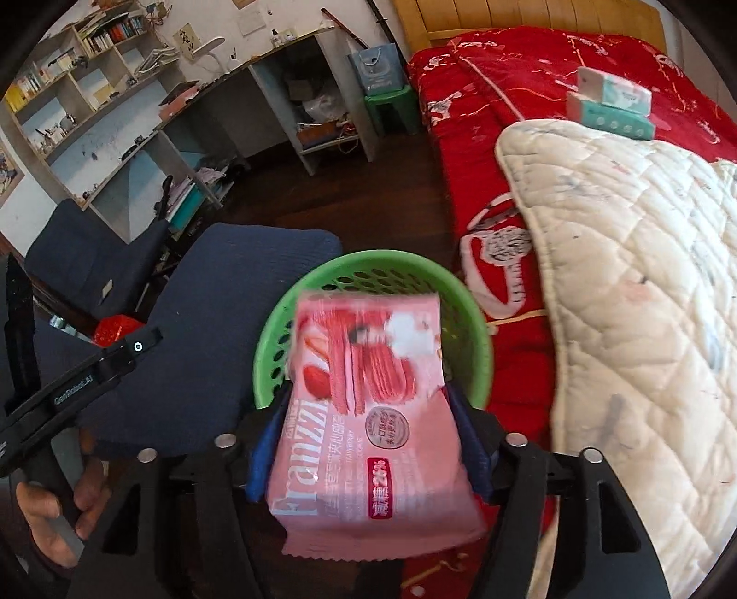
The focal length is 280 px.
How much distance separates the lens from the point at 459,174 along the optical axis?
1.291 feet

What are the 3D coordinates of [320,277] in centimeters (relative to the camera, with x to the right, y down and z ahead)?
(-5.8, -4.5, 35.0)

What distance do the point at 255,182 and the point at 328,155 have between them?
0.59 meters

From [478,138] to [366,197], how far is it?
806mm

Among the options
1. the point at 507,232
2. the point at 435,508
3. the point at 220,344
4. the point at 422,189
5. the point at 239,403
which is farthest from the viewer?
the point at 422,189

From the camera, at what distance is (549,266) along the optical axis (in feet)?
0.63

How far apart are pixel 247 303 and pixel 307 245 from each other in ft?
0.41

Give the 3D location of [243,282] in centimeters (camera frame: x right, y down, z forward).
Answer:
(-19.9, -5.0, 42.4)

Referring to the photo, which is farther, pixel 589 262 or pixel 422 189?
pixel 422 189

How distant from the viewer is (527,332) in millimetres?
221

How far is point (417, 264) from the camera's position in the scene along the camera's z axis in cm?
30.7

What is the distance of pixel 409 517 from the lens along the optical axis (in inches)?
2.78

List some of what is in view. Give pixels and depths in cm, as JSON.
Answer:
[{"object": "pink Franzzi cookie packet", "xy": [368, 414], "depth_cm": 9.9}]

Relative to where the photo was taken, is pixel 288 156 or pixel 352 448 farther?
pixel 288 156

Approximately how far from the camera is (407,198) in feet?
3.54

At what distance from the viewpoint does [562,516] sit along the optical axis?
0.05m

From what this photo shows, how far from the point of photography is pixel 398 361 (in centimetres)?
11.5

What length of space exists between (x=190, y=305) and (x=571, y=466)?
55.5 centimetres
